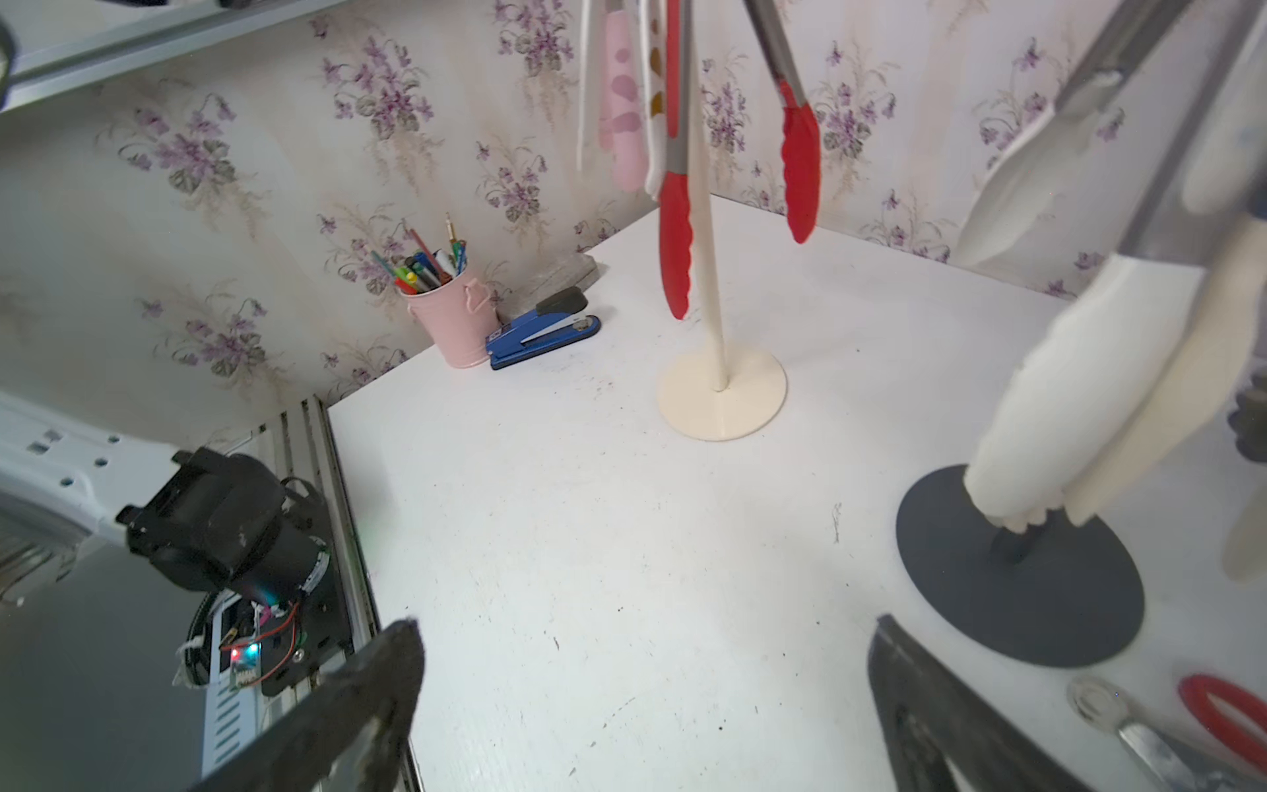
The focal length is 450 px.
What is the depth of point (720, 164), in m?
0.811
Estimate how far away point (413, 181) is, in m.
0.627
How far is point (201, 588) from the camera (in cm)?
35.5
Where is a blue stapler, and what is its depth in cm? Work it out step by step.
Pixel: (521, 339)
Endpoints: (486, 348), (583, 310)
Apparent size = sqrt((583 - 486)^2 + (348 - 310)^2) = 104 px
Actual size: about 13.6 cm
Distance from the camera = focal length * actual size / apparent size = 450 * 13.6 / 104 = 58.8 cm
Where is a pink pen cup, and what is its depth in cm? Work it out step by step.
Pixel: (455, 311)
Endpoints: (443, 285), (478, 364)
Apparent size = sqrt((478 - 443)^2 + (364 - 285)^2) = 86 px
Actual size: about 10.9 cm
Distance from the camera = focal length * actual size / apparent size = 450 * 10.9 / 86 = 57.0 cm
